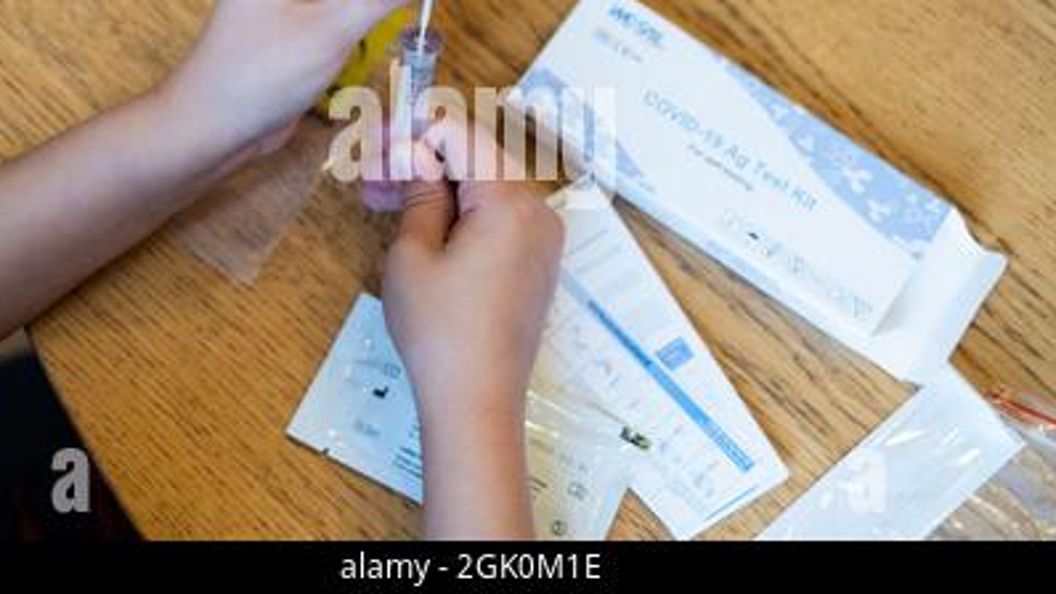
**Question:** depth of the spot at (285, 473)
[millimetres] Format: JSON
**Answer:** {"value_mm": 546}

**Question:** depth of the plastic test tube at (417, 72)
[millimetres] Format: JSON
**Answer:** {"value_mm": 573}

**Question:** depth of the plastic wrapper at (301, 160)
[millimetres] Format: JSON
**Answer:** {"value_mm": 581}

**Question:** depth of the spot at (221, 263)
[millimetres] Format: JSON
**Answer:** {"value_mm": 565}

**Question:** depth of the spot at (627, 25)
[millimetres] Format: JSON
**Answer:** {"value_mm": 590}

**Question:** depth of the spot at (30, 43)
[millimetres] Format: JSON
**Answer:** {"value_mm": 581}

